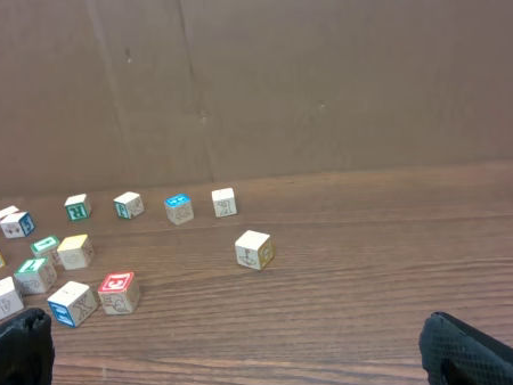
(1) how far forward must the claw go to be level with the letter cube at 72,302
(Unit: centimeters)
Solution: 21.0 centimeters in the pointing direction.
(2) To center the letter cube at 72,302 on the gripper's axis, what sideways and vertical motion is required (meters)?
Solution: It's 0.170 meters left and 0.174 meters down.
